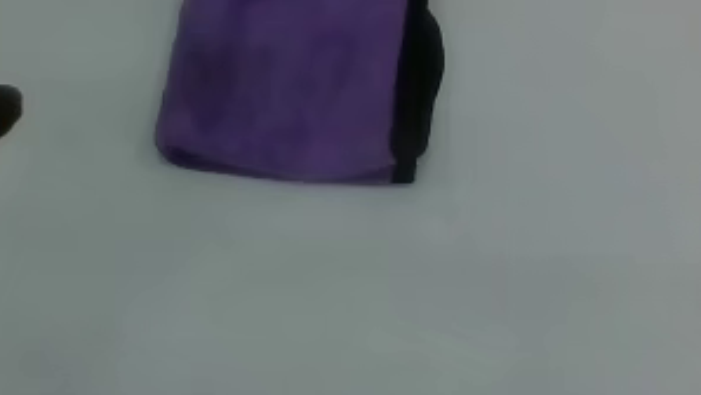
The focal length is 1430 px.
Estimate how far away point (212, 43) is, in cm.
60.8
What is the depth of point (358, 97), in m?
0.588
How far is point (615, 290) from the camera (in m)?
0.539
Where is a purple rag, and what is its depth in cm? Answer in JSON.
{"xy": [309, 59], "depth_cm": 60.0}
